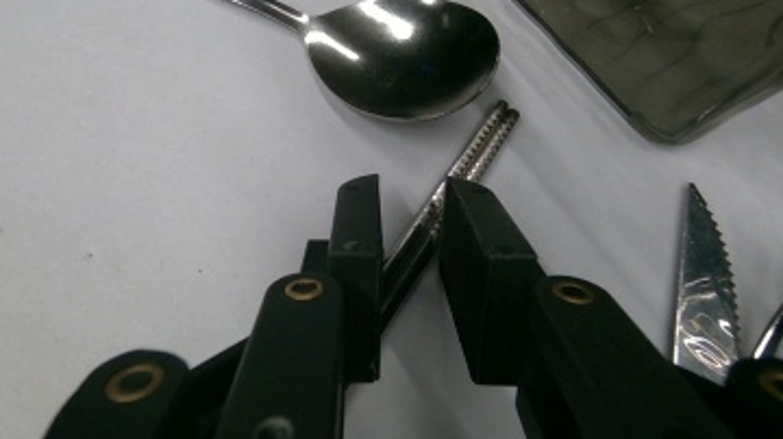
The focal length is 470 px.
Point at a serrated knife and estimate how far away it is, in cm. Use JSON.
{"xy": [703, 279], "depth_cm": 11.1}
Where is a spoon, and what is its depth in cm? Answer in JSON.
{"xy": [403, 55], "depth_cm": 9.3}
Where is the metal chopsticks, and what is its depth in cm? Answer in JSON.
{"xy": [468, 166], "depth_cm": 11.8}
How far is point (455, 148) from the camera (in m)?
0.12
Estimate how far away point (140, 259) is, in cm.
10.8
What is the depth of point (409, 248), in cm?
9.9
